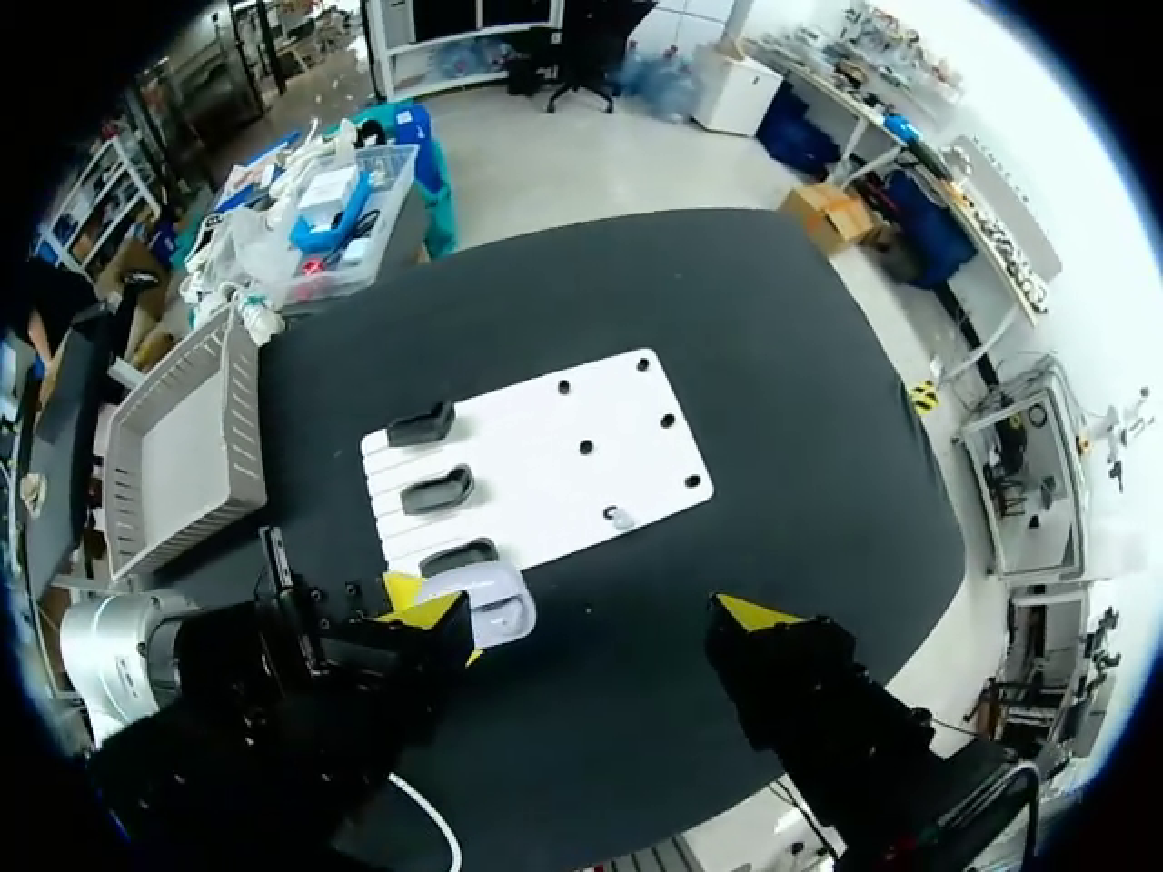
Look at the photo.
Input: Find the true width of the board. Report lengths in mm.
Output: 159 mm
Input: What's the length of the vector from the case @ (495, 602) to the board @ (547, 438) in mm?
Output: 199 mm
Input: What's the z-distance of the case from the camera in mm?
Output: 155 mm
